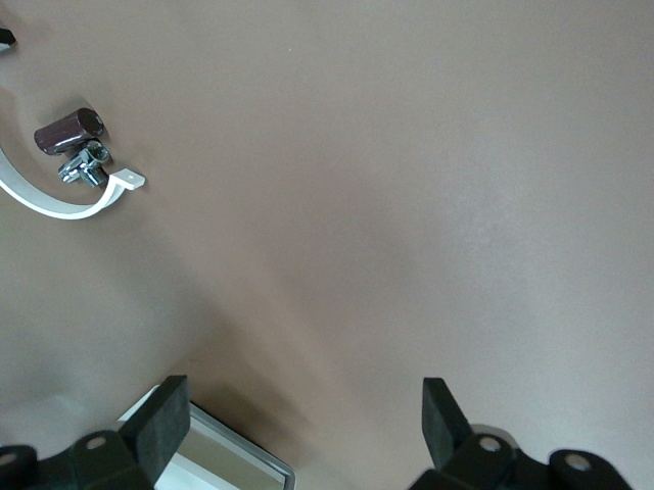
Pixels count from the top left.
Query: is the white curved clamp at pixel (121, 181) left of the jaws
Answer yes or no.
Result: Yes.
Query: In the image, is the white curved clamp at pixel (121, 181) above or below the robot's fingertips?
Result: Above.
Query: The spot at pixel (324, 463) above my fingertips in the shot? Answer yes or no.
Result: No.
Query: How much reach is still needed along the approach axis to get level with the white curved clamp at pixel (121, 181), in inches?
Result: Roughly 10 inches.
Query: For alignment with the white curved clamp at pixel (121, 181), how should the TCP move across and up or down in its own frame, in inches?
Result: 8 inches to the left, then 4 inches up.
